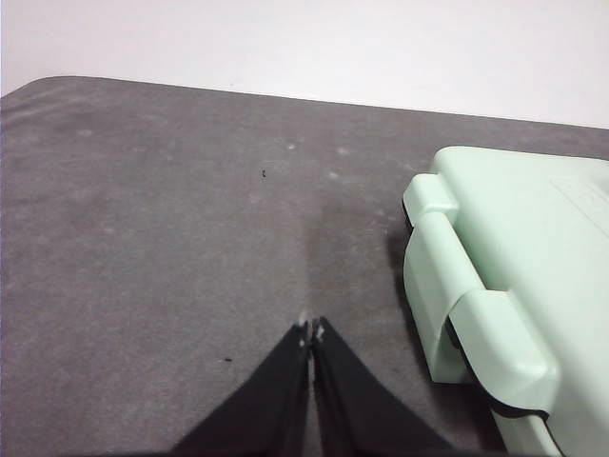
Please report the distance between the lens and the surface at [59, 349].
Approx. 24.5 cm
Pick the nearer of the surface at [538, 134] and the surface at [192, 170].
The surface at [192, 170]
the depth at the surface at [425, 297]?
Approx. 25.2 cm
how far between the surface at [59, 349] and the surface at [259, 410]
Approx. 21.8 cm
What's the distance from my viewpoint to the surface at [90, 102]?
Approx. 56.9 cm
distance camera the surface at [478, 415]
Approx. 24.0 cm
